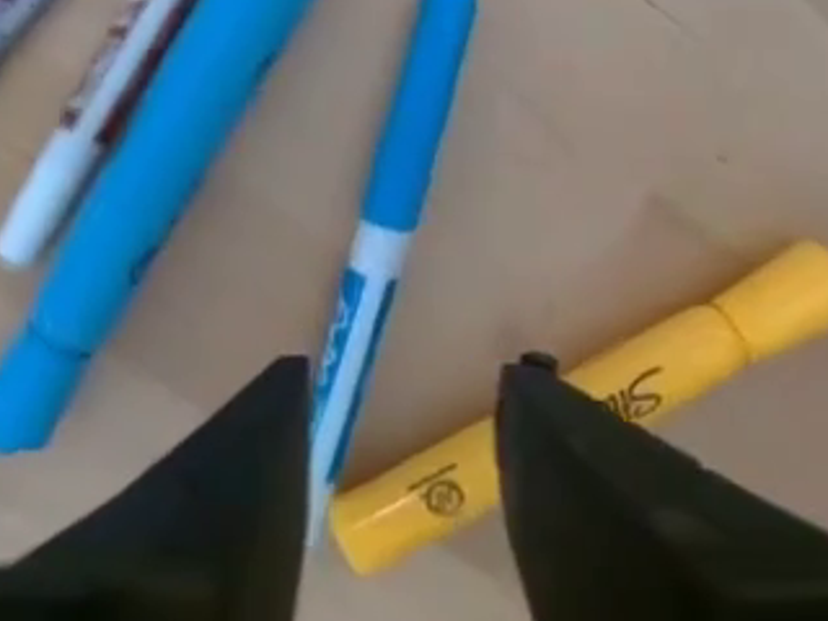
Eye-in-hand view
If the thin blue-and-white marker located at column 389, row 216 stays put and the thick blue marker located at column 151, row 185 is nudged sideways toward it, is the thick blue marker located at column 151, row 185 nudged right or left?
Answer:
Right
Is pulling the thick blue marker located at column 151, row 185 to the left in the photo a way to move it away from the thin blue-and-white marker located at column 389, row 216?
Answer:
Yes
